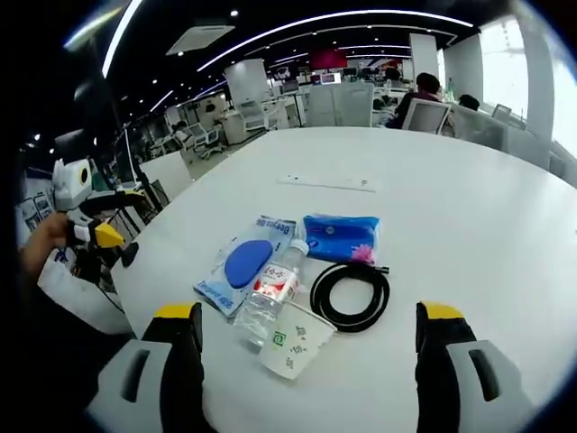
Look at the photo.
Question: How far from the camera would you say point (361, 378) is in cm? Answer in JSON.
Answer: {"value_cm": 18}

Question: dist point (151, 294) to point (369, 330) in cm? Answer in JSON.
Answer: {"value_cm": 47}

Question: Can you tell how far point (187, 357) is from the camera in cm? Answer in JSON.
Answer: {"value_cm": 5}

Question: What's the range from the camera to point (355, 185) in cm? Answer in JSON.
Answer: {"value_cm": 50}

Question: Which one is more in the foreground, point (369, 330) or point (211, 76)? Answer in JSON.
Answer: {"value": "point (369, 330)"}

